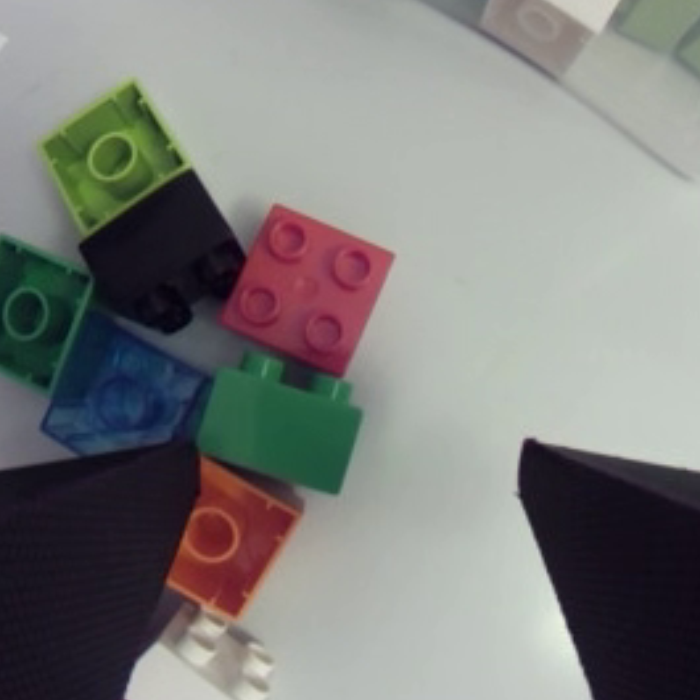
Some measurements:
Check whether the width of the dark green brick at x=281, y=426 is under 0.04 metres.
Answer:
yes
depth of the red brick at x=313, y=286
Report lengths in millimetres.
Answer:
136 millimetres
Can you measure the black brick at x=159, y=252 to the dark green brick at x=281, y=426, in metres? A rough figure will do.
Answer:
0.05 metres
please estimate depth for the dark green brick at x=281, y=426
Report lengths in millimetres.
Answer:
120 millimetres
